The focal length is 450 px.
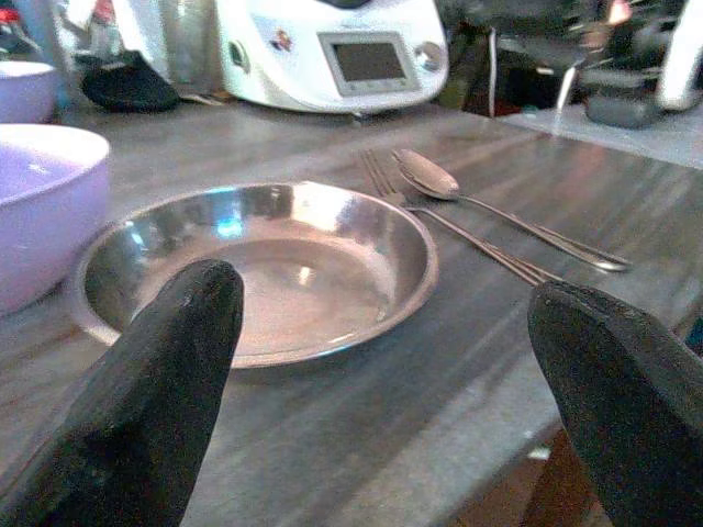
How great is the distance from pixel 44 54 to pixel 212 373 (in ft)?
2.117

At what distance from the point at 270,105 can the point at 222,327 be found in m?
0.533

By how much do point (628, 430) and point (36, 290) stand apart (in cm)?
22.5

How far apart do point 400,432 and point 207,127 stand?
0.460 m

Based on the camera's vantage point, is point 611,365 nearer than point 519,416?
Yes

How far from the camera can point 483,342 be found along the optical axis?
0.213 m

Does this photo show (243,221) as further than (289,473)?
Yes

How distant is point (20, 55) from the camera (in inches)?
19.73

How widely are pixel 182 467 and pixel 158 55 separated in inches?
25.65

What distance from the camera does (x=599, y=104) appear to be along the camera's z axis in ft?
2.015

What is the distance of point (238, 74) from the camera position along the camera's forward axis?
1.875 ft

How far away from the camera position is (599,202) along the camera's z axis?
37.0 cm

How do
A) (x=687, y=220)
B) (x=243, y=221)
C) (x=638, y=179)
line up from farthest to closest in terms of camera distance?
(x=638, y=179), (x=687, y=220), (x=243, y=221)

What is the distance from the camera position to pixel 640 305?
0.798 ft

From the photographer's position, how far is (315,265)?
0.839 feet

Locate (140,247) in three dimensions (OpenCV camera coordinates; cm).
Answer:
(-10.9, -0.8, 22.5)

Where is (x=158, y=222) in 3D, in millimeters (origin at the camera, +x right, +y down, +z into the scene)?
(-105, -22, 237)

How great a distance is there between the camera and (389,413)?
0.176 metres

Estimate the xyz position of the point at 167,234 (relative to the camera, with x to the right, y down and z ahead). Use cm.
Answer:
(-10.1, -1.5, 23.9)

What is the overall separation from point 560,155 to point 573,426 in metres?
0.465

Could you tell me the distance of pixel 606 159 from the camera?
473mm

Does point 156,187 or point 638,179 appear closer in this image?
point 156,187

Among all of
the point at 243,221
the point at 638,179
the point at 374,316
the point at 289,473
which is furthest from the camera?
the point at 638,179
